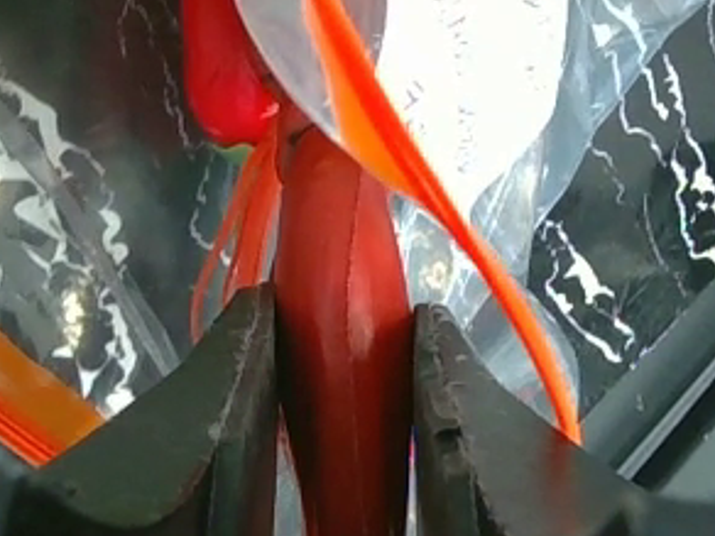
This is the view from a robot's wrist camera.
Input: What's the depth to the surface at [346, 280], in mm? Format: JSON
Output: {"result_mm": 123}
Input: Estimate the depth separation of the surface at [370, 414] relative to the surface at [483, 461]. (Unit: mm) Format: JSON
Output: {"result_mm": 39}
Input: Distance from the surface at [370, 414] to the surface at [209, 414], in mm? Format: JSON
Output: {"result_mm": 33}
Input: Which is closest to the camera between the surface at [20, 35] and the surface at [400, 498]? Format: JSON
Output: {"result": "surface at [400, 498]"}
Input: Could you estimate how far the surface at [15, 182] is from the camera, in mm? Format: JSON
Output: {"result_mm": 218}
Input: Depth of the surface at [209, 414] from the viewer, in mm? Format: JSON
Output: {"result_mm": 95}
